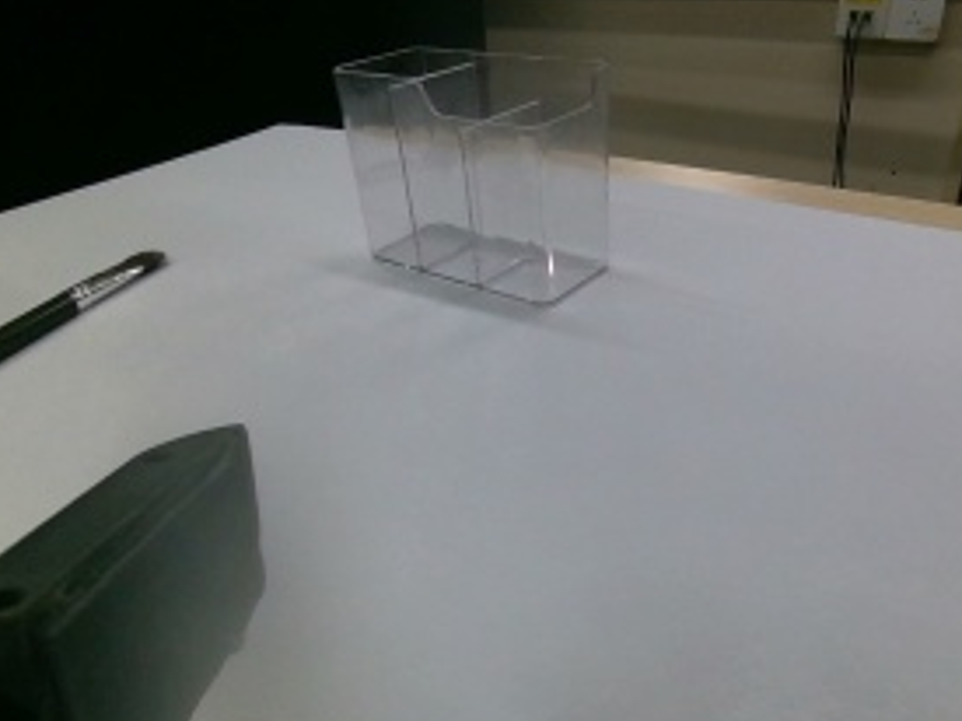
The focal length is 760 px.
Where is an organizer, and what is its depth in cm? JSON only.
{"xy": [477, 127], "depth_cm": 32.9}
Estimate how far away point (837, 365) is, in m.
0.307
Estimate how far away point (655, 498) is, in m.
0.248
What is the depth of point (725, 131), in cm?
154.0
